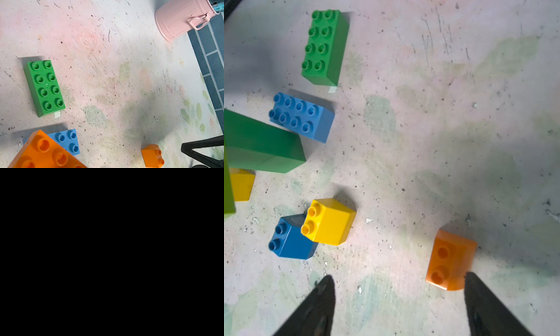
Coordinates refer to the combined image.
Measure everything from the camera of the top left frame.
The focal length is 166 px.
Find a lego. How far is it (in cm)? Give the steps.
Position in the image: (44, 88)
Edge pixels: (36, 61), (52, 112)
Size in pixels = sqrt((52 - 36)**2 + (112 - 61)**2) = 53 px
Real size ~ 6.3 cm
Depth = focal length * real size / size in pixels = 166 * 6.3 / 53 = 19.7 cm
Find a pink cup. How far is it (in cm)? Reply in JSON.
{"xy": [183, 15], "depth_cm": 39.4}
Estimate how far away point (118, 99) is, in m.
0.304
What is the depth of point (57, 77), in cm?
24.1
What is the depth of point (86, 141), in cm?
24.9
